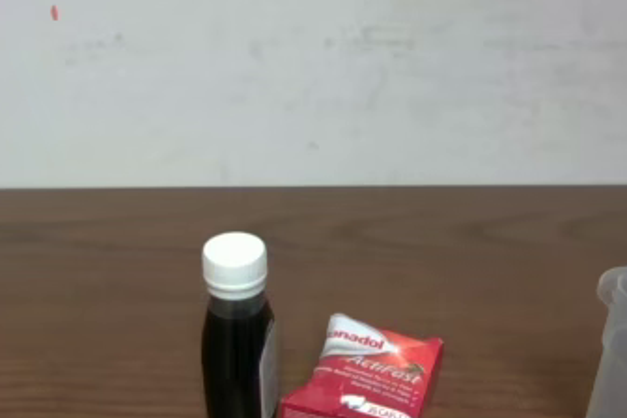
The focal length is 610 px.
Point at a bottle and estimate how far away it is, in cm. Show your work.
Location: (239, 368)
Edge pixels: (202, 340), (275, 340)
Span in the image = 275 - 202 = 73 px
Real span: about 3.6 cm
Depth = focal length * real span / span in the image = 610 * 3.6 / 73 = 30.1 cm
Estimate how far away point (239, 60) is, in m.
0.55
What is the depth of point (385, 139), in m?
0.59
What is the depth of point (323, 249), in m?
0.51
